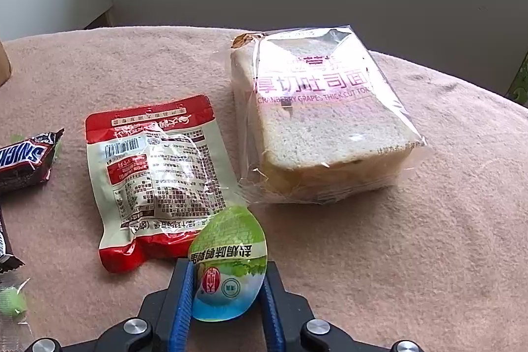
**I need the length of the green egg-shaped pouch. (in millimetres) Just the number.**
45

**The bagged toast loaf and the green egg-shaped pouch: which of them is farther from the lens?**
bagged toast loaf

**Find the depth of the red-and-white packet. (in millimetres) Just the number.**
147

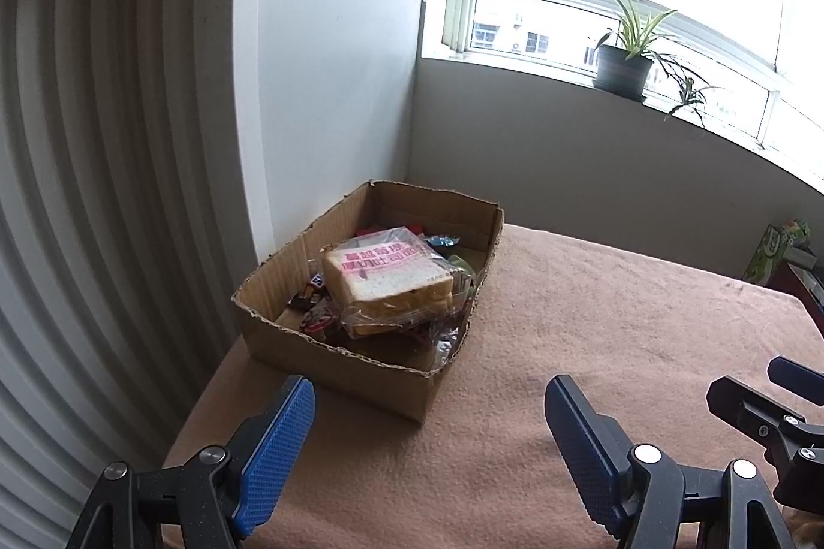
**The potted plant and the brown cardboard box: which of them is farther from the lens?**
potted plant

